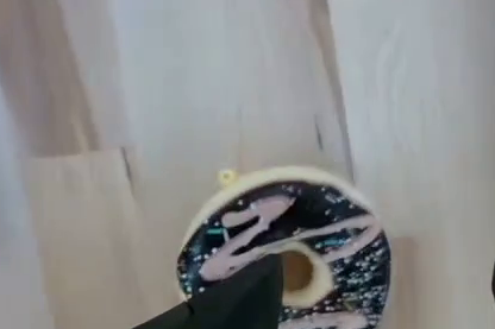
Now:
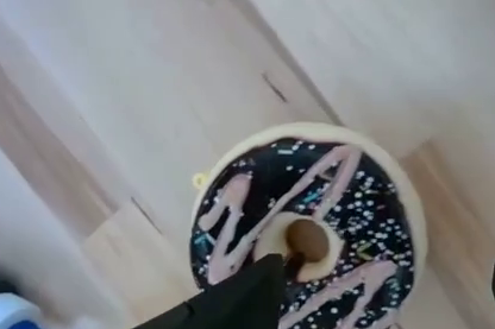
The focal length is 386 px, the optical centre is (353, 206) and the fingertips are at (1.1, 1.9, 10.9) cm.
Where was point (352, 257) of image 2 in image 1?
[337, 302]
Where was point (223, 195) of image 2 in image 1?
[259, 205]
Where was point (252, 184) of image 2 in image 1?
[289, 209]
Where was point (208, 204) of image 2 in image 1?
[242, 206]
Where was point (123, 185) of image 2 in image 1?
[121, 133]
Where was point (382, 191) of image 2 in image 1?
[384, 263]
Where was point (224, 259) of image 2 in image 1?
[228, 258]
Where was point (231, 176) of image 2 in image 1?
[275, 194]
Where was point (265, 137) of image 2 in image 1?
[314, 176]
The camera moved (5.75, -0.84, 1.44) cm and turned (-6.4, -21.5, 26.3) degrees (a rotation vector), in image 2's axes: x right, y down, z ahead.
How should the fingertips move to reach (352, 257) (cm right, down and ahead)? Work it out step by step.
Match in image 1: (337, 302)
Lens distortion: small
With the camera's turn undone = (337, 302) rotated by (6.4, 21.5, -26.3) degrees = (519, 226)
Shift in x = 519 - 352 = 167 px
Pixels from centre = 519 - 353 = 166 px
Depth = (focal length * move right - pixels from centre * move ahead) / shift = (386 * 5.75 - 166 * 1.44) / 167 = (2219.5 - 239.04) / 167 = 1980.46 / 167 = 11.9 cm
Right of the camera = (x - centre x) * depth / focal length = (352 - 353) * 11.9 / 386 = 0.0 cm
Down from the camera = (y - centre y) * depth / focal length = (257 - 206) * 11.9 / 386 = 1.6 cm
From the fingertips = (right, down, depth) - fingertips = (0.0, 1.6, 11.9) - (1.1, 1.9, 10.9) = (-1.1, -0.3, 1.0) cm
Between the fingers? maybe
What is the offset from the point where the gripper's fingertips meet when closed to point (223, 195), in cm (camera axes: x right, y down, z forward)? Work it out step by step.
Match in image 1: (259, 205)
Lens distortion: small
With the camera's turn undone = (259, 205) rotated by (6.4, 21.5, -26.3) degrees = (400, 172)
Shift in x = 400 - 223 = 177 px
Pixels from centre = 400 - 353 = 47 px
Depth = (focal length * move right - pixels from centre * move ahead) / shift = (386 * 5.75 - 47 * 1.44) / 177 = (2219.5 - 67.68) / 177 = 2151.82 / 177 = 12.2 cm
Right of the camera = (x - centre x) * depth / focal length = (223 - 353) * 12.2 / 386 = -4.1 cm
Down from the camera = (y - centre y) * depth / focal length = (195 - 206) * 12.2 / 386 = -0.3 cm
From the fingertips = (right, down, depth) - fingertips = (-4.1, -0.3, 12.2) - (1.1, 1.9, 10.9) = (-5.2, -2.2, 1.3) cm
Between the fingers? no
